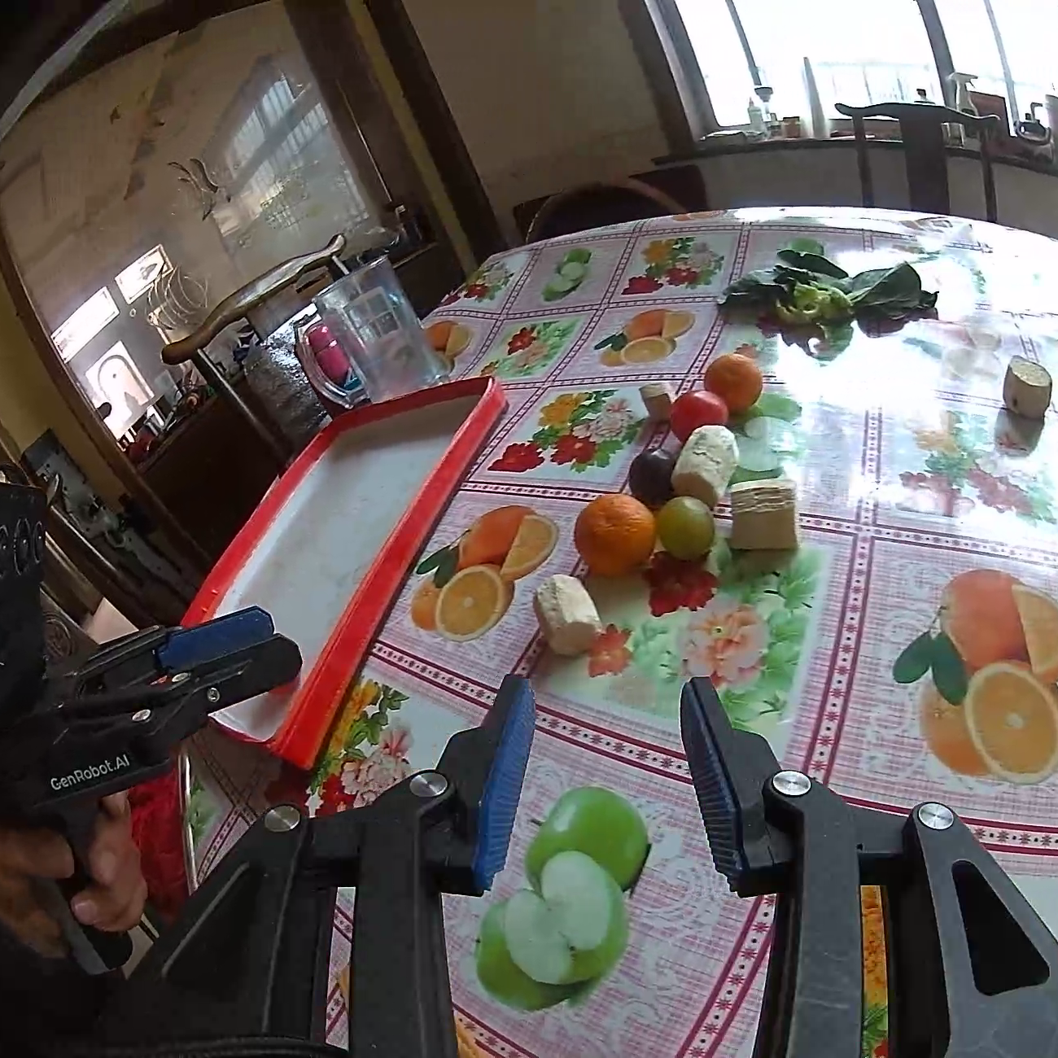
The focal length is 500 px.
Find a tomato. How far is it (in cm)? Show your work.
Pixel: (699, 413)
Edge pixels: (669, 425), (723, 400)
Apparent span = √((723 − 669)² + (425 − 400)²) = 60 px
True span ≈ 3.3 cm
Distance = focal length × true span ÷ apparent span = 500 × 3.3 ÷ 60 = 27.5 cm
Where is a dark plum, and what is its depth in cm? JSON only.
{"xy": [652, 477], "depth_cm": 24.5}
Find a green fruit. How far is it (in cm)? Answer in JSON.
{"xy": [687, 527], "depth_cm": 21.3}
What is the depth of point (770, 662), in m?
0.18
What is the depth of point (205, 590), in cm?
31.1
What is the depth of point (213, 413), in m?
0.96
